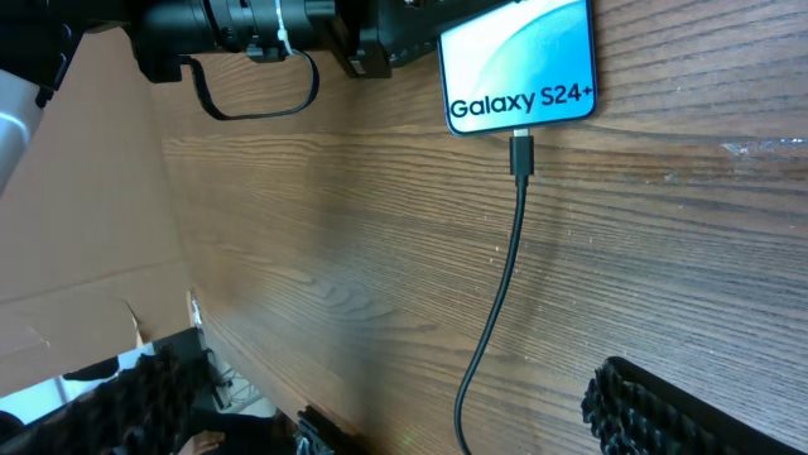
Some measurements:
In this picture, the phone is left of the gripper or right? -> right
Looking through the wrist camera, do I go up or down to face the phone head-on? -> up
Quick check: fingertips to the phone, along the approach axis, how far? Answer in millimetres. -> 149
